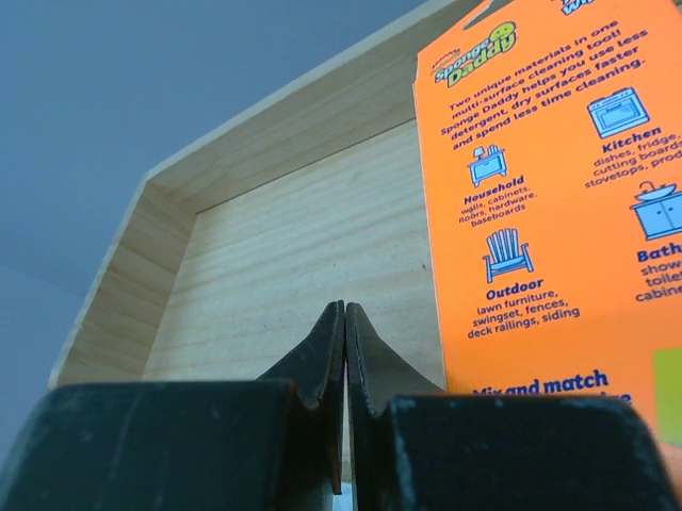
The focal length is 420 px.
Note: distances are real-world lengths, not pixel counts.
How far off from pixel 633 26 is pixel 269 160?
0.228 m

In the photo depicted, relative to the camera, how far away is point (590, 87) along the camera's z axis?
100 mm

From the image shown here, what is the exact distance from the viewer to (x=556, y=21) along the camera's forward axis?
0.378 ft

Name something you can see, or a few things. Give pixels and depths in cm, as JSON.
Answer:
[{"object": "shelf", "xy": [278, 245], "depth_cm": 26.8}]

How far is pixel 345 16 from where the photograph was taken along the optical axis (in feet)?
1.207

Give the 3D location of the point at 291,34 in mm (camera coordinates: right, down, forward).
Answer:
(-54, -212, 388)

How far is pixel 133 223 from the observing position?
31.4 centimetres

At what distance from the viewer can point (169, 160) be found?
0.317 metres

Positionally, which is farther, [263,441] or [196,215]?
[196,215]

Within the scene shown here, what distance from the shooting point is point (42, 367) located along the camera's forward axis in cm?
81.1

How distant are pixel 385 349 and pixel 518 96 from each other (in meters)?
0.078

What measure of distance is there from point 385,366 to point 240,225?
0.243 metres

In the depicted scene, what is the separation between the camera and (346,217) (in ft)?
0.792

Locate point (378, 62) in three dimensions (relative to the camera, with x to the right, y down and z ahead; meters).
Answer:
(0.015, -0.104, 0.217)

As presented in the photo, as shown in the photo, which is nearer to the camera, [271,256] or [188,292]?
[271,256]

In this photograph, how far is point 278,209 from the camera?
0.947 feet

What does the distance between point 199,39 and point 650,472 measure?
0.464 metres

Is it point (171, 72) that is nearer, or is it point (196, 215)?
point (196, 215)
